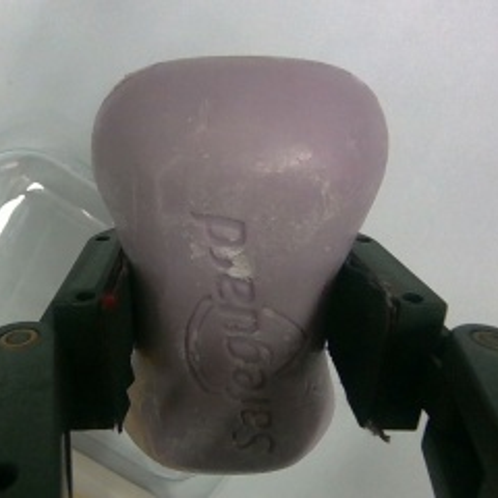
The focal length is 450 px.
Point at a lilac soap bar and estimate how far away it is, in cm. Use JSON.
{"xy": [239, 140], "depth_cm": 7.2}
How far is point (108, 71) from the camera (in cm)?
16.0
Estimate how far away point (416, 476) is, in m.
0.183
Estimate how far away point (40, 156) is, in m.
0.167
